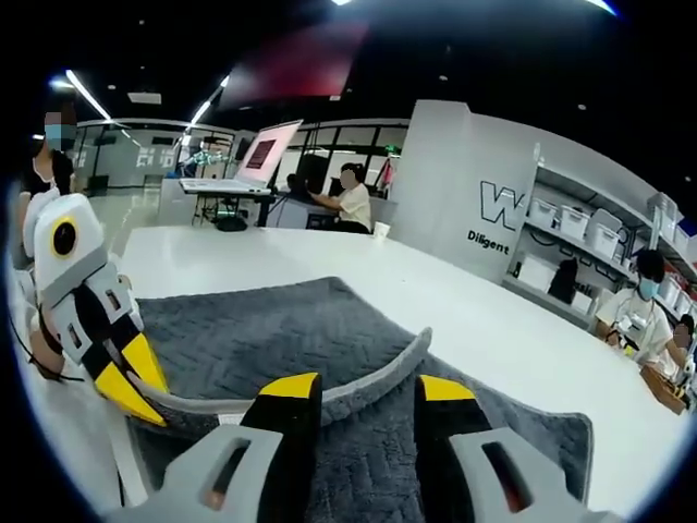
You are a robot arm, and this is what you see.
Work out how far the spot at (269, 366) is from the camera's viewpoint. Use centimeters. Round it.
18 cm from the camera.
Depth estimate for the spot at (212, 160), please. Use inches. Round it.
It's 117 in away.
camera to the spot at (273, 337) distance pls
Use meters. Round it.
About 0.22 m from the camera.
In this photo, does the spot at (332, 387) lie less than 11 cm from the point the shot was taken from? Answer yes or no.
No
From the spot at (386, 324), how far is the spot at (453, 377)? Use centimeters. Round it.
Just about 12 cm.
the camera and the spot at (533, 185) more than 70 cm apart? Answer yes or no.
Yes
